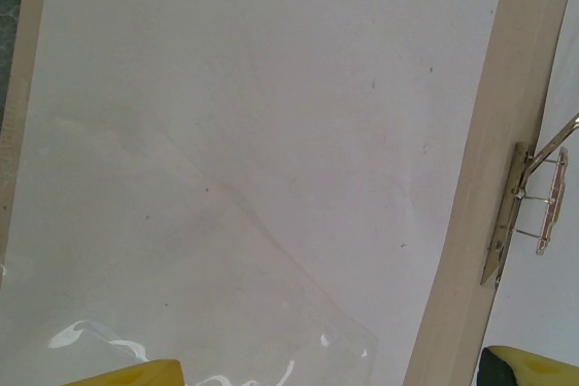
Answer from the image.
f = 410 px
Operator: Suppose a half-photo thumbnail must exclude the part of the paper seen at (578,305). Which half, right or left, should it show?
Robot: Left.
Operator: Suppose a fan blew on the paper seen at (578,305) from the side that faces away from the centre of the picture. Which way would it get pushed, right or left?
Robot: Left.
